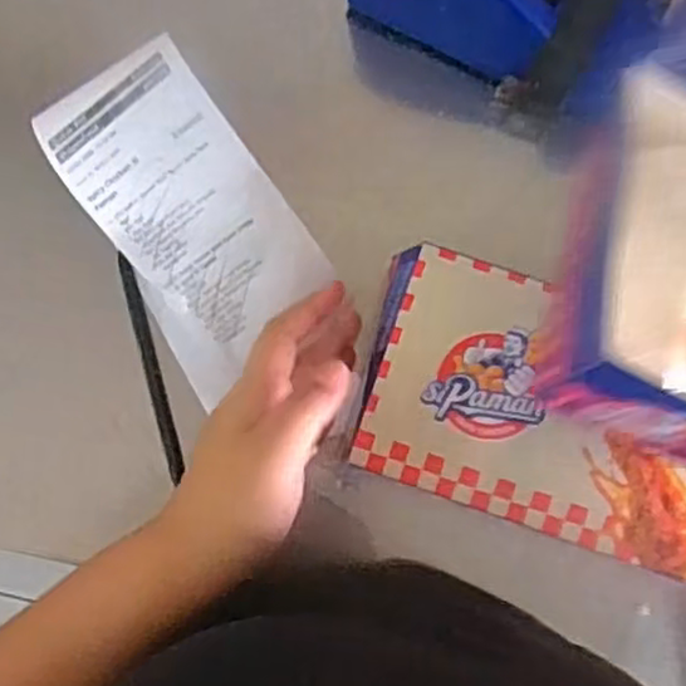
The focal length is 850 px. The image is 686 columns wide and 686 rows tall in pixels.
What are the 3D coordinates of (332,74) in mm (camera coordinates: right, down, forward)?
(-8, -145, 482)

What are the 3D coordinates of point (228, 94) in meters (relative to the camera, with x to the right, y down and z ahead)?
(-0.066, -0.136, 0.482)

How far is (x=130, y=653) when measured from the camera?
11.90 inches

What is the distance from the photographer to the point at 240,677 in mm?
306

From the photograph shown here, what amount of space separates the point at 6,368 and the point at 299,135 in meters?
0.206

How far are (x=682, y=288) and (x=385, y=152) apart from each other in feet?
0.758

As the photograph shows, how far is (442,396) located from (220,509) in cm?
12.1

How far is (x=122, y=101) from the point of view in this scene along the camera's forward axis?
0.401 m

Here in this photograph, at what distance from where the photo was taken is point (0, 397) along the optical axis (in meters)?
0.448

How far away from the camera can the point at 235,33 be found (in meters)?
0.488

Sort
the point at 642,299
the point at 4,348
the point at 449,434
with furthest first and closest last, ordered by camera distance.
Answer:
1. the point at 4,348
2. the point at 449,434
3. the point at 642,299

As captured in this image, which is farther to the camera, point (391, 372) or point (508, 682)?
point (391, 372)

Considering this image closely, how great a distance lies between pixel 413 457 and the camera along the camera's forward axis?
0.391 meters

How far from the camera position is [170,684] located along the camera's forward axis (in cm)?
30.0

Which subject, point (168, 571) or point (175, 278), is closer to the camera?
point (168, 571)

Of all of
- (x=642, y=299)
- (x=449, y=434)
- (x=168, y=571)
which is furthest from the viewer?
(x=449, y=434)

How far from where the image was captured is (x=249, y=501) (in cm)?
32.8

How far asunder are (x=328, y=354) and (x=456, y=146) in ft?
0.485

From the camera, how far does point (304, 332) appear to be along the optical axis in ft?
1.265

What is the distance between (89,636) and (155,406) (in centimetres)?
15.5

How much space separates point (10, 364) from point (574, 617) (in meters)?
0.328

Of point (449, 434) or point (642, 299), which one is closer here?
point (642, 299)

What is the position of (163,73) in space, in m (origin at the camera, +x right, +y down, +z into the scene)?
(-0.083, -0.122, 0.396)
